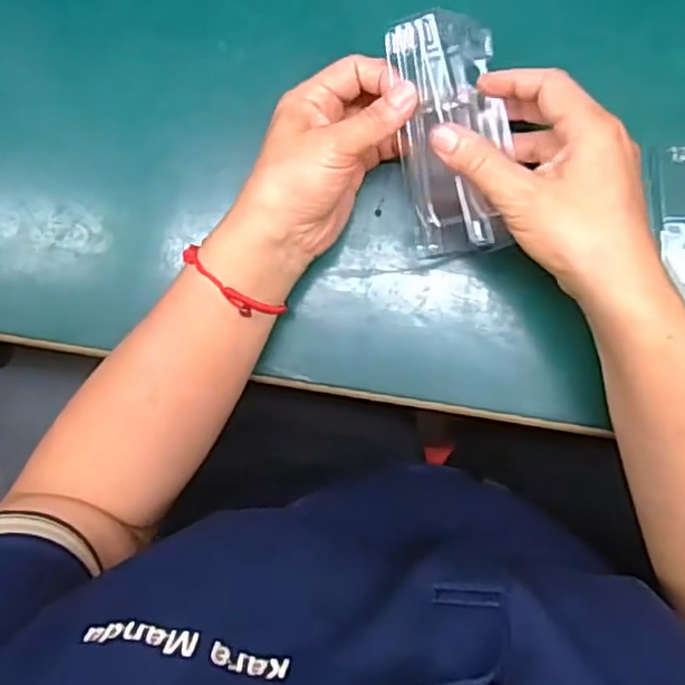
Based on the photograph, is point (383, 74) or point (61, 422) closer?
point (383, 74)

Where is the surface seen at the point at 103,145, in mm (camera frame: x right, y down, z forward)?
(-161, -132, 441)

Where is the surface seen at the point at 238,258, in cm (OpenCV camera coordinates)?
(-5.6, -4.6, 36.1)

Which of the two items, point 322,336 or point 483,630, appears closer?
point 483,630

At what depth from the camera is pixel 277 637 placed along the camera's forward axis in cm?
26.1

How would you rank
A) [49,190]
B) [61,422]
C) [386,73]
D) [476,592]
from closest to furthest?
1. [476,592]
2. [386,73]
3. [61,422]
4. [49,190]

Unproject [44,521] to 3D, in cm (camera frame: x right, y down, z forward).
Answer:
(-15.3, 8.9, 36.3)

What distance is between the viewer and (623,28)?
0.42 metres

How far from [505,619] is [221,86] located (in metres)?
0.34

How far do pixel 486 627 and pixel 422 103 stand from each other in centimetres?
23.7

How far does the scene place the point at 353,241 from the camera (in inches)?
17.08

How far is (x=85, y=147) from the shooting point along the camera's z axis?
0.44 meters

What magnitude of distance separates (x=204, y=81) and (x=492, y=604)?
0.34m

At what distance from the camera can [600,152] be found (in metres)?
0.33

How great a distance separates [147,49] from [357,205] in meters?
0.18

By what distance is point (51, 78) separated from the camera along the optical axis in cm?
43.4

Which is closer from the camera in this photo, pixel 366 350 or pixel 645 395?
pixel 645 395

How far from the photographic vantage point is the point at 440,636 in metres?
0.27

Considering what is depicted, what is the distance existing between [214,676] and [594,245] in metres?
0.24

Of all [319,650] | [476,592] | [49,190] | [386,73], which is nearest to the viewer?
[319,650]

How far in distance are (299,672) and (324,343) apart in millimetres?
214

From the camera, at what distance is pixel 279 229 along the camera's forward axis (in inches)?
13.99

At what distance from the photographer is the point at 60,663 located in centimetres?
24.2
